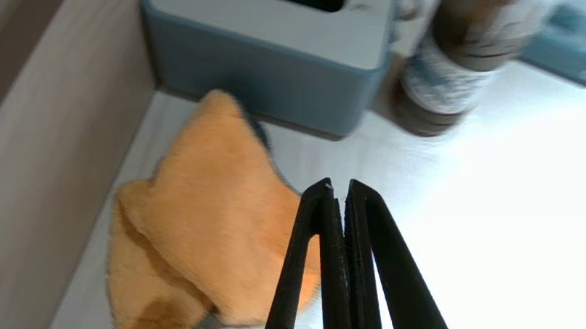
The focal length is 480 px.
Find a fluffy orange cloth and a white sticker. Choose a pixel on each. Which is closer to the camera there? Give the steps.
Fluffy orange cloth: at (203, 217), depth ~ 28.5 cm
White sticker: at (443, 85), depth ~ 34.2 cm
Comparison: 28.5 < 34.2
Answer: fluffy orange cloth
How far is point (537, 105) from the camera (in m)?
0.434
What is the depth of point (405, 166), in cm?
39.1
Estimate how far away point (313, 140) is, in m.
0.387
